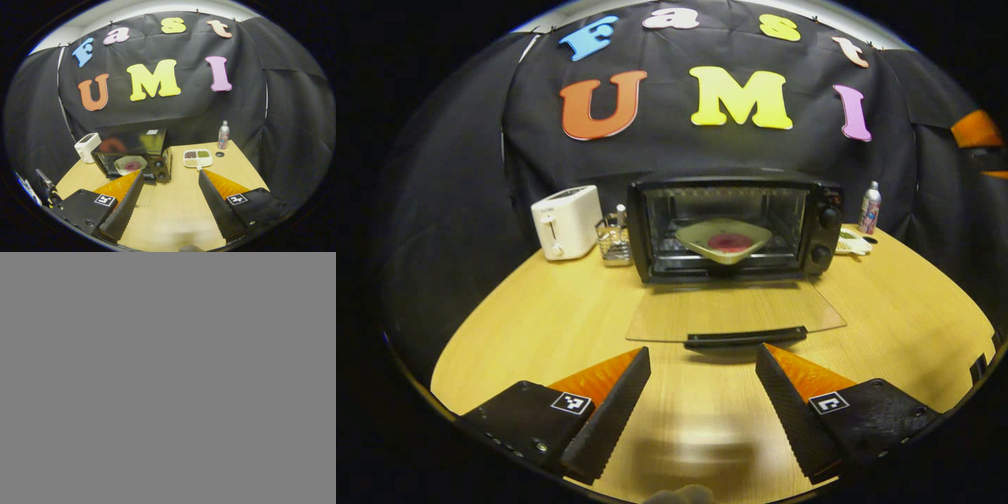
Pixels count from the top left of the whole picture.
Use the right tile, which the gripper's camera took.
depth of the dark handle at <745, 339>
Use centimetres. The depth is 20.5 centimetres.
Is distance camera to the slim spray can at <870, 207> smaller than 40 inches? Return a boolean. True
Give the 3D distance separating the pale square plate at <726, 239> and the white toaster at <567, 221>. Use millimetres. They're about 335 millimetres apart.
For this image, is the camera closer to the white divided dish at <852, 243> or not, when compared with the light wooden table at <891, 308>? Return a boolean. False
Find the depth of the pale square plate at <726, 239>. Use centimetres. The pale square plate at <726, 239> sits about 37.6 centimetres away.
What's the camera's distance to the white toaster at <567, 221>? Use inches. 17.6 inches, roughly.
